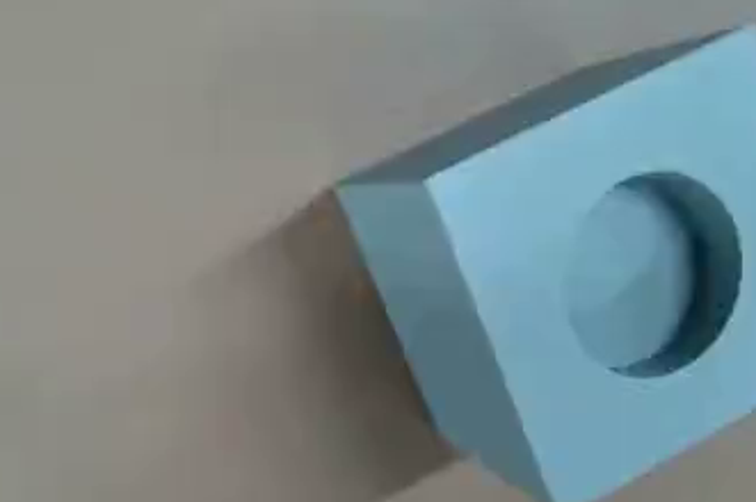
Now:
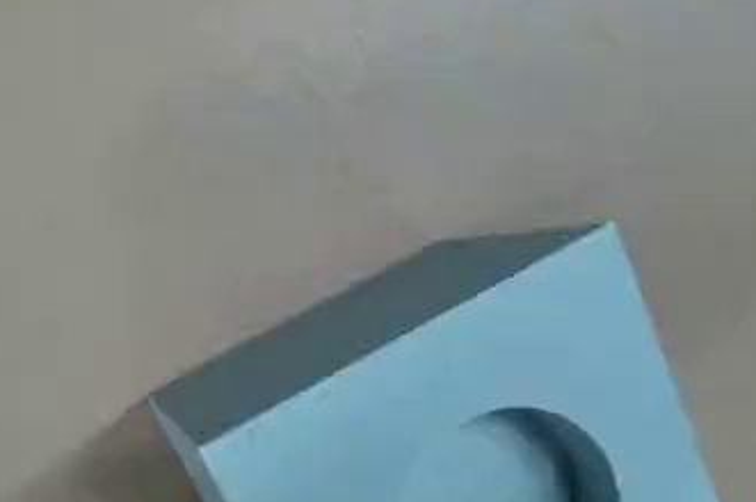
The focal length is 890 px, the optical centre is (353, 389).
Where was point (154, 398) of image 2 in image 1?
[340, 185]
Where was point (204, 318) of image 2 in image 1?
[380, 123]
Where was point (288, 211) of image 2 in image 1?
[454, 33]
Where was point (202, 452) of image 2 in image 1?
[427, 184]
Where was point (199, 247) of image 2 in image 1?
[379, 61]
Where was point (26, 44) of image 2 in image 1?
out of view
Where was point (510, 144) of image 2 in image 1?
out of view
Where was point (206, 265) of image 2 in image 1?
[384, 78]
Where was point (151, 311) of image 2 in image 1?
[337, 115]
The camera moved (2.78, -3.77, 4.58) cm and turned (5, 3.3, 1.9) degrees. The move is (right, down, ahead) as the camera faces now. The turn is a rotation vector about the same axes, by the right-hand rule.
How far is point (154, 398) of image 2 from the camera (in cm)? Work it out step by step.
Same point in image 1: (340, 185)
Lens distortion: small
Corrected for the turn = (340, 185) rotated by (-5, -3.3, -1.9) degrees = (284, 266)
Parallax in y = 266 − 398 = -132 px
Pixels from centre = 266 − 389 = -123 px
Depth = (focal length × move down − pixels from centre × move ahead) ÷ parallax = (890 × (-3.77) − (-123) × 4.58) ÷ (-132) = (-3355.3 − (-563.34)) ÷ (-132) = -2791.96 ÷ (-132) = 21.2 cm
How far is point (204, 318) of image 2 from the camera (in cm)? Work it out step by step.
Same point in image 1: (380, 123)
Lens distortion: small
Corrected for the turn = (380, 123) rotated by (-5, -3.3, -1.9) degrees = (321, 206)
Parallax in x = 321 − 204 = 117 px
Pixels from centre = 321 − 353 = -32 px
Depth = (focal length × move right − pixels from centre × move ahead) ÷ parallax = (890 × 2.78 − (-32) × 4.58) ÷ 117 = (2474.2 − (-146.56)) ÷ 117 = 2620.76 ÷ 117 = 22.4 cm
